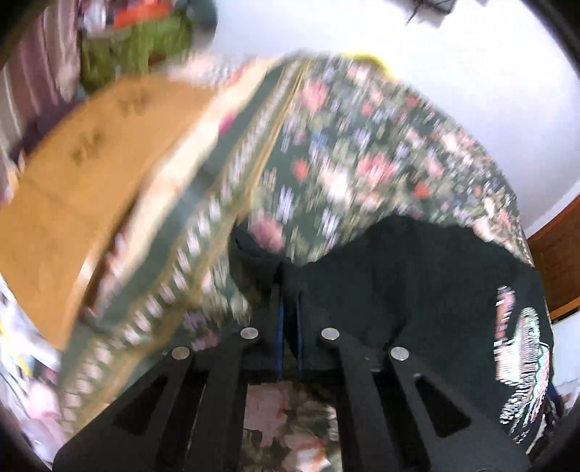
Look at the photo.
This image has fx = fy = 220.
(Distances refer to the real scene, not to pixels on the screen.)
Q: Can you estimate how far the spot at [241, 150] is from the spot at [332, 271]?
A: 16 centimeters
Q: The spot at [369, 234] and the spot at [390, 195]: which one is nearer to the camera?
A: The spot at [369, 234]
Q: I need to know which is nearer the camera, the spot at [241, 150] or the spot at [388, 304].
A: The spot at [388, 304]
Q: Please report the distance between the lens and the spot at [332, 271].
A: 18 centimeters
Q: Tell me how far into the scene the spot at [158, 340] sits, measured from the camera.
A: 14 centimeters
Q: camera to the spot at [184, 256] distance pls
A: 17 centimeters
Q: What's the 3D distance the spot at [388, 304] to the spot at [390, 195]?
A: 16 centimeters
